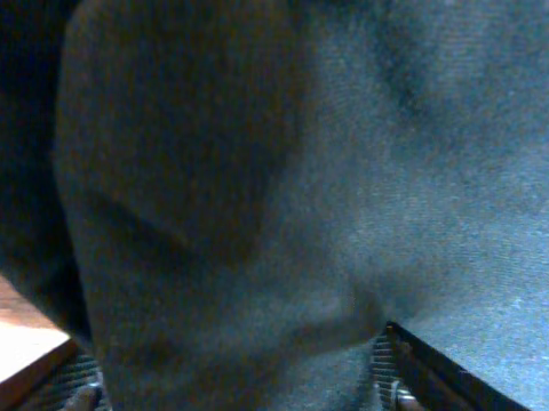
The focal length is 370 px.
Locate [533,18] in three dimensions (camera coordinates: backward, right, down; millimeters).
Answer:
(-74, 50, -36)

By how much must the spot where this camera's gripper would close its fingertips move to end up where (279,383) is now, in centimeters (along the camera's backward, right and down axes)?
(-0.1, 0.8, 1.2)

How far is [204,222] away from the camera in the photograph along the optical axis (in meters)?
0.08

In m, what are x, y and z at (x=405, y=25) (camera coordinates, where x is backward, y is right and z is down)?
(-0.074, 0.026, -0.035)

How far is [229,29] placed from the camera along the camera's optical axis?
70 mm

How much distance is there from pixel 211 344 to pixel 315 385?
0.03 m

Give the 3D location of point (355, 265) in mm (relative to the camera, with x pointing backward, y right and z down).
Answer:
(-89, 19, 14)

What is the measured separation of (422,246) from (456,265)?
0.036 ft

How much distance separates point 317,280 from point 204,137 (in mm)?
42

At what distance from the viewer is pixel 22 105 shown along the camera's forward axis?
0.230ft

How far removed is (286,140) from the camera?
0.08 meters

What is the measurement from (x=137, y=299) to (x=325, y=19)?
0.07m

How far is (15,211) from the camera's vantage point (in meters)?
0.07

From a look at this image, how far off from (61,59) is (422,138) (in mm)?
75

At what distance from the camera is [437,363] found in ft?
0.23

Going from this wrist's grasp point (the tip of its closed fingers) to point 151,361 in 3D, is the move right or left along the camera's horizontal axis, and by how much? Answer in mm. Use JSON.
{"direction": "left", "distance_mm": 22}

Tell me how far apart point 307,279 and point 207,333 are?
0.03 meters

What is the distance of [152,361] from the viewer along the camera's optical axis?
3.37 inches

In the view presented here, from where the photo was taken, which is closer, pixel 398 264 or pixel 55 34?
pixel 55 34

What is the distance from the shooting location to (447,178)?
0.279ft

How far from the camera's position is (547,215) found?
0.09 m

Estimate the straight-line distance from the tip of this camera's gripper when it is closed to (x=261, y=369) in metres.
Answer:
0.009

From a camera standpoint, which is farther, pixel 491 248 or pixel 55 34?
pixel 491 248
